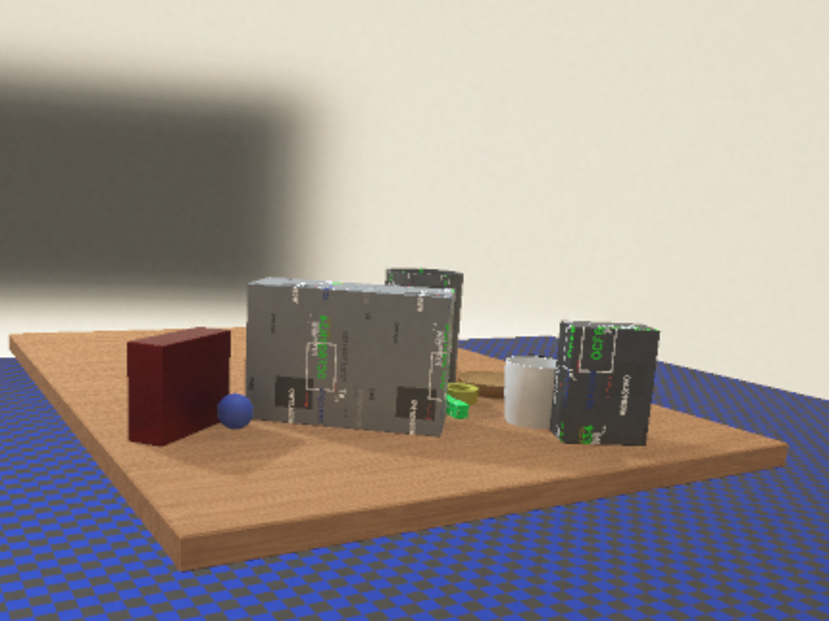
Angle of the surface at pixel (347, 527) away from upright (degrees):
0 deg
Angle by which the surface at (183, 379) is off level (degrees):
90 deg
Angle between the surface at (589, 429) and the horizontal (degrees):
90 deg
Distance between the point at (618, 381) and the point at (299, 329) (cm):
36.0cm
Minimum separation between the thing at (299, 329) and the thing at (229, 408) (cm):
2.5cm
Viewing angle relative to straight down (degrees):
83 deg
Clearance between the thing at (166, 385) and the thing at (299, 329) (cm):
1.8cm
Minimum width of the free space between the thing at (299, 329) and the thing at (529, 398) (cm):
6.9cm
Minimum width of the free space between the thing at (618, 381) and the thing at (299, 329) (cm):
12.4cm
